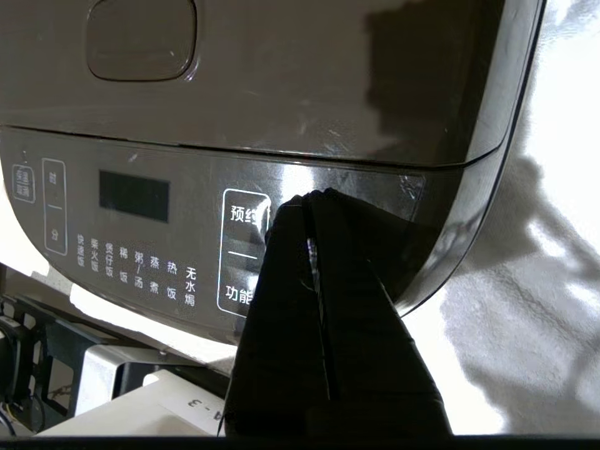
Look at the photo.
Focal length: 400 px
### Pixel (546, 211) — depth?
Roughly 25.2 cm

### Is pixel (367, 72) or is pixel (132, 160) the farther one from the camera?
Pixel (132, 160)

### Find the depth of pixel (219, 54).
Roughly 13.2 cm

